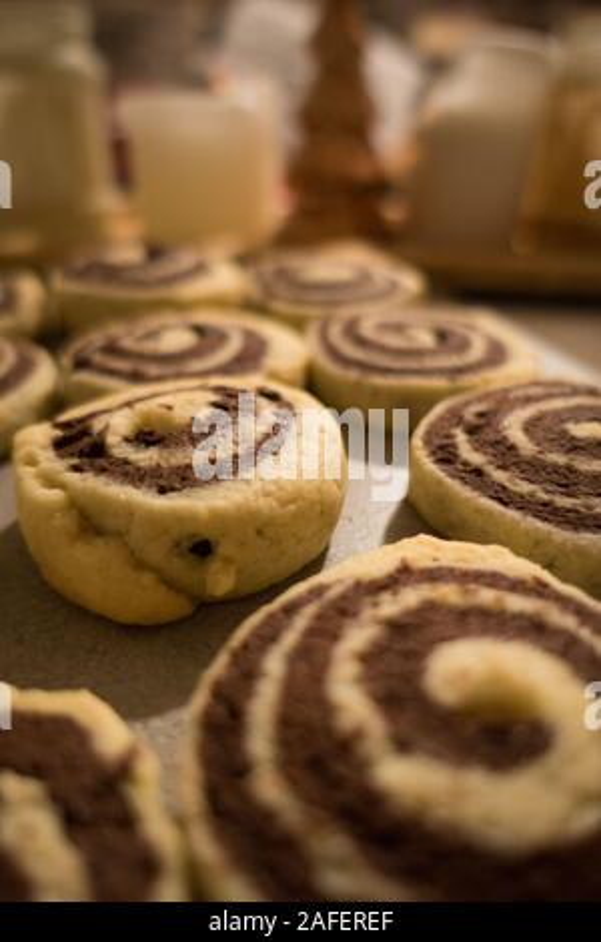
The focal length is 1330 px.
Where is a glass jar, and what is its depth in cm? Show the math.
Position in the image: (479, 143)
Opposite edges: (441, 247), (517, 31)
Apparent size = sqrt((517 - 441)^2 + (247 - 31)^2) = 229 px
True size: about 11.0 cm
Distance = focal length * true size / apparent size = 1330 * 11.0 / 229 = 63.9 cm
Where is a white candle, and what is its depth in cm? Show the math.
Position in the image: (203, 167)
Opposite edges: (139, 93), (261, 237)
Apparent size = sqrt((261 - 139)^2 + (237 - 93)^2) = 189 px
True size: about 9.4 cm
Distance = focal length * true size / apparent size = 1330 * 9.4 / 189 = 66.1 cm
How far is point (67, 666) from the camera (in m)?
0.41
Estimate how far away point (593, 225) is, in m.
0.61
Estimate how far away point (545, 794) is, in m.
0.36
